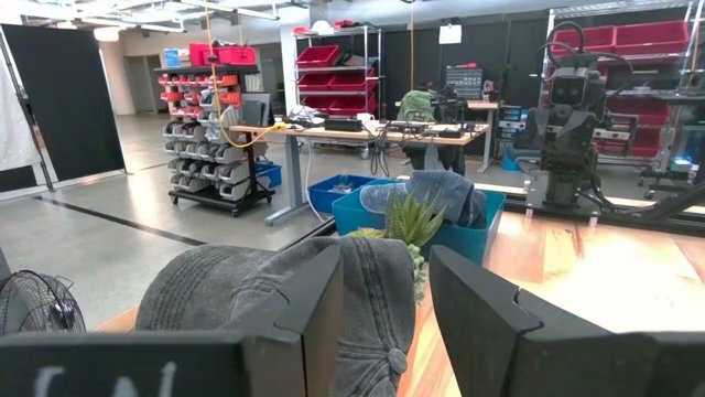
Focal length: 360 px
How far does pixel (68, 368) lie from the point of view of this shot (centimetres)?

Maybe 3.5 cm.

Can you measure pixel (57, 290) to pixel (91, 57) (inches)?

About 160.8 in.

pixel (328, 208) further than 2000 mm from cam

yes

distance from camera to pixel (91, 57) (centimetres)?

Maybe 400.4 cm.

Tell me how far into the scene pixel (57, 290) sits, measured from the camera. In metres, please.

That's 1.058 m.

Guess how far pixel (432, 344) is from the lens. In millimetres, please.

373 mm, roughly.

